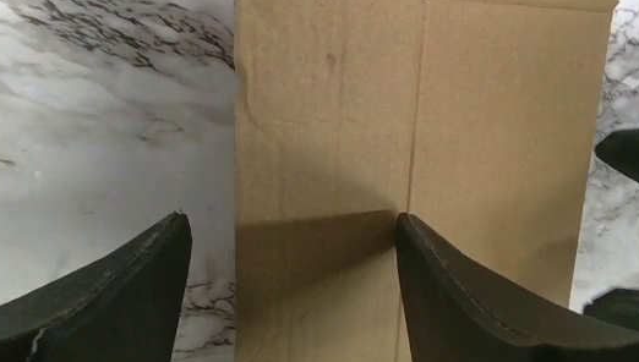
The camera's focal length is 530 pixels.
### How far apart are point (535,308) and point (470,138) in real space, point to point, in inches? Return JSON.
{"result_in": 3.2}

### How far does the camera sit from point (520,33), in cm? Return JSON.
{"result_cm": 15.3}

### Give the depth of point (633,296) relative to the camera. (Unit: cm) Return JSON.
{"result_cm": 15.3}

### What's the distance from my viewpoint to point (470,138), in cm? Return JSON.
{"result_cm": 15.6}

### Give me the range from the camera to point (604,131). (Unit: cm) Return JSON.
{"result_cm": 27.9}

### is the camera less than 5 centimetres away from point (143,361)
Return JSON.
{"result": false}

